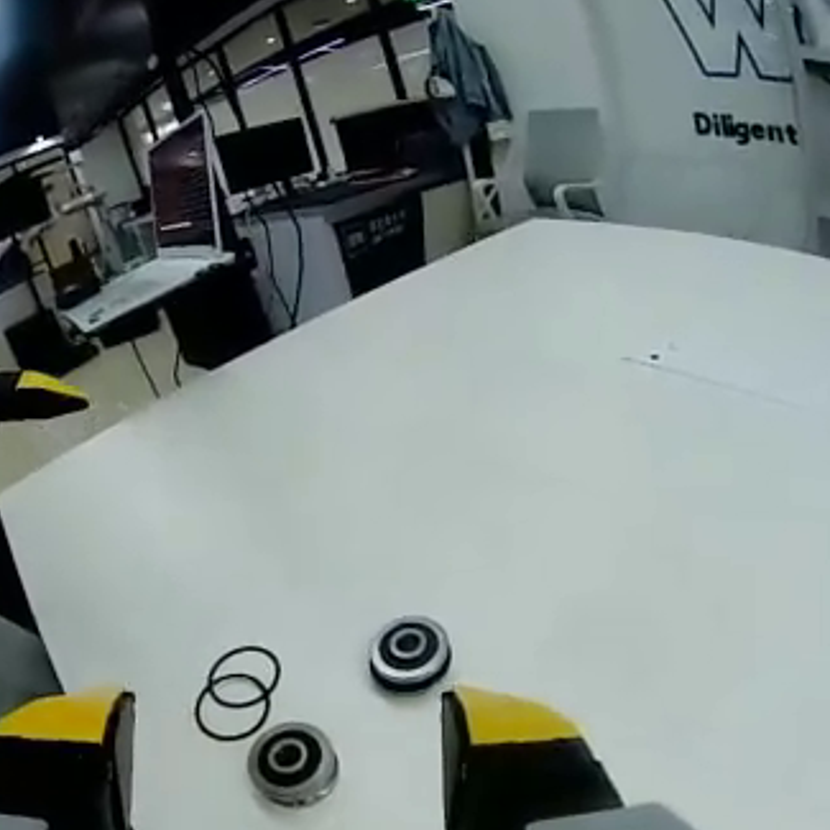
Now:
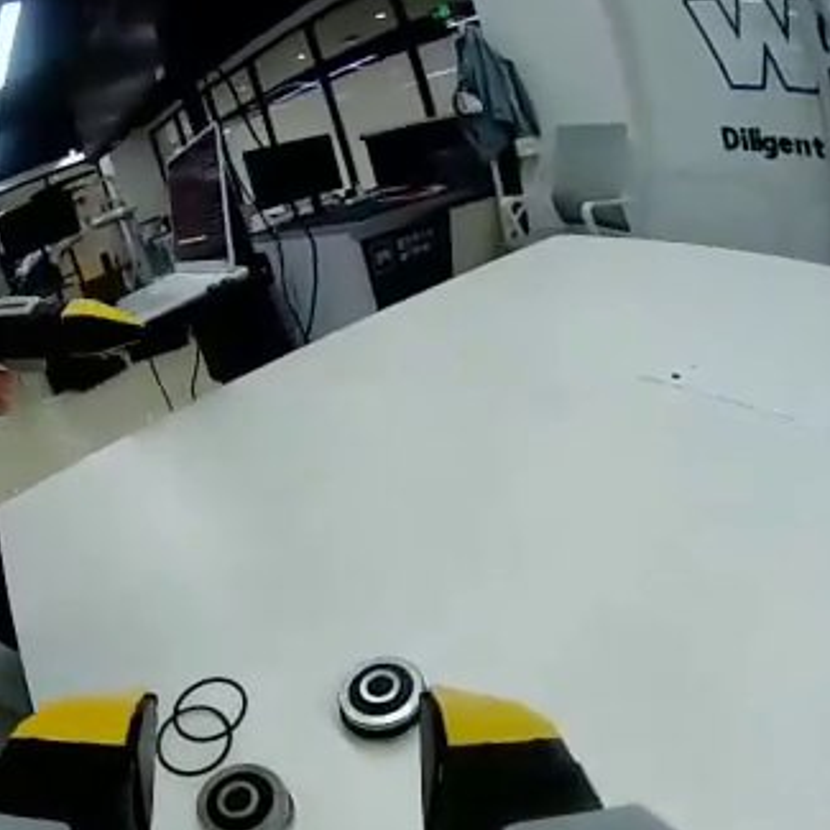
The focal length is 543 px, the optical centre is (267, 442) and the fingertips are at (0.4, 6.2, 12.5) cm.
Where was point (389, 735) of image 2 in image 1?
[420, 688]
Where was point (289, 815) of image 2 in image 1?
[334, 770]
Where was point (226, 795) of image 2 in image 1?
[275, 752]
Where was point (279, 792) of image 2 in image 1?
[325, 748]
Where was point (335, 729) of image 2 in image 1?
[368, 685]
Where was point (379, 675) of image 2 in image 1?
[406, 633]
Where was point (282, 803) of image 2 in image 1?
[328, 758]
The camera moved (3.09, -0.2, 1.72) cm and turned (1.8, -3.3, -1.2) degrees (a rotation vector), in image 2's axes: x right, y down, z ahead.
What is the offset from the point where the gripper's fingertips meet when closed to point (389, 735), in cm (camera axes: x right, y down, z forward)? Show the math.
Match in image 1: (420, 688)
Lens distortion: significant, but it mostly cancels in the depth
Corrected for the turn = (420, 688) rotated by (-1.8, 3.3, 1.2) degrees = (451, 717)
Disparity in x = 451 - 389 = 62 px
Pixels from centre = 451 - 267 = 184 px
Depth = (focal length · move right - pixels from centre · move ahead) / disparity = (543 · 3.09 - 184 · 1.72) / 62 = (1677.87 - 316.48) / 62 = 1361.39 / 62 = 22.0 cm
Right of the camera ≈ 5.6 cm
Down from the camera ≈ 13.6 cm
Offset = (right, down, depth) - fingertips = (5.6, 13.6, 22.0) - (0.4, 6.2, 12.5) = (5.2, 7.4, 9.5) cm
Between the fingers? no
